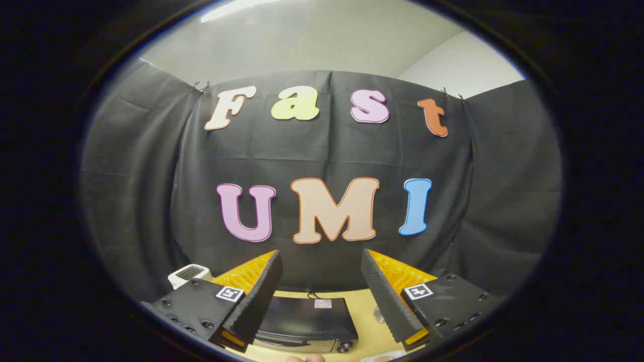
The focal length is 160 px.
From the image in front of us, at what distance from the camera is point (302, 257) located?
26.24 inches

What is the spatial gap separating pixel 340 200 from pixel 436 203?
0.499m

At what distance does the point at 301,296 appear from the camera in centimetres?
62.1

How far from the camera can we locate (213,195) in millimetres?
663

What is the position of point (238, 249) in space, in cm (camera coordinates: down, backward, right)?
(34.3, -66.1, -41.9)

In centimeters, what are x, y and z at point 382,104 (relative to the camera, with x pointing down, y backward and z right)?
(-47.1, -68.6, 28.3)

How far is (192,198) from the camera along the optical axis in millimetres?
658

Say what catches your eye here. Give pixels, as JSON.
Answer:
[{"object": "wooden table", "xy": [370, 329]}, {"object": "small white appliance", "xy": [188, 274]}, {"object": "pale dish", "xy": [384, 359]}, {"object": "toaster oven", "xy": [308, 322]}]

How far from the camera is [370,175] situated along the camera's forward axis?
673 millimetres

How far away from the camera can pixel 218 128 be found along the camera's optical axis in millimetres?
670

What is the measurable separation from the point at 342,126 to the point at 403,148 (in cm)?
30.1

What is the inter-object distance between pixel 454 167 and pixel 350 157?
23.74 inches

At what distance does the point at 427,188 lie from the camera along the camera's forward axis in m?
0.683

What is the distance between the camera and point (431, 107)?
691 mm

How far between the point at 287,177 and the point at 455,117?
1087 millimetres
